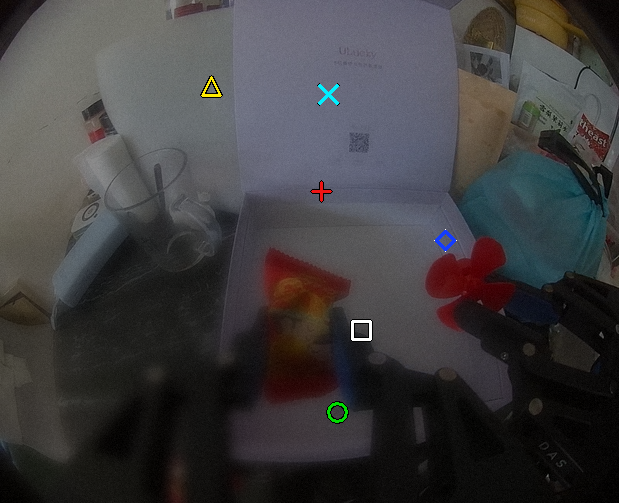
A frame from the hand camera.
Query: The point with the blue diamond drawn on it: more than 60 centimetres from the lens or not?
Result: nope
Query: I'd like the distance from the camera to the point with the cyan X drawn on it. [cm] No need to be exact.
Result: 18 centimetres, roughly.
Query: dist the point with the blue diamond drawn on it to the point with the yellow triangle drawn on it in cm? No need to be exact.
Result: It comes to 29 centimetres.
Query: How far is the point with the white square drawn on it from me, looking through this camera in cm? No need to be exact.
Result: It's roughly 20 centimetres from the lens.
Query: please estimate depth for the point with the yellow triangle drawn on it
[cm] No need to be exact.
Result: The camera is 17 centimetres from the point with the yellow triangle drawn on it.
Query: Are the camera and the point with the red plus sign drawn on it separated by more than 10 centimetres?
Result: yep
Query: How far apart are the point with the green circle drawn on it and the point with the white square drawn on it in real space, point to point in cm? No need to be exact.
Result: It's about 8 centimetres.
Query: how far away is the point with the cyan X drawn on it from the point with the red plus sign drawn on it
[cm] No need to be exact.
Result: It's about 10 centimetres.
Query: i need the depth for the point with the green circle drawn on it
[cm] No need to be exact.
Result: Somewhere near 16 centimetres.
